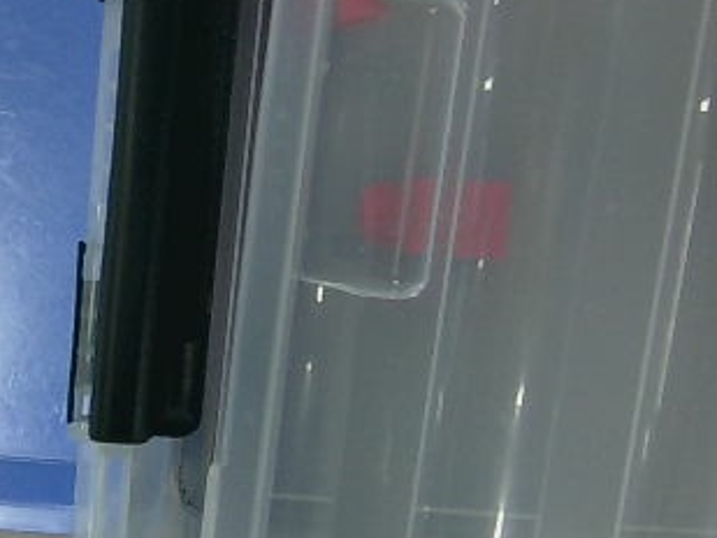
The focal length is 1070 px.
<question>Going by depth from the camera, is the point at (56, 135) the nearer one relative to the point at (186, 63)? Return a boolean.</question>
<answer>False</answer>
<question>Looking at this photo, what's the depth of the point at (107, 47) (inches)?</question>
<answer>The z-distance from the camera to the point at (107, 47) is 11.6 in.</answer>
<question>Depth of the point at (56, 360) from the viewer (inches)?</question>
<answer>Relative to the camera, the point at (56, 360) sits at a depth of 18.1 in.</answer>
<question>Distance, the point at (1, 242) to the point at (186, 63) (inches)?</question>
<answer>Between the point at (1, 242) and the point at (186, 63), the distance is 7.8 in.</answer>
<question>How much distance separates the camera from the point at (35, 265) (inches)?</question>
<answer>Along the camera's viewing axis, the point at (35, 265) is 17.9 in out.</answer>
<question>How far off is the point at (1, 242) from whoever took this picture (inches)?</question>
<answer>The photo places the point at (1, 242) at a depth of 17.7 in.</answer>
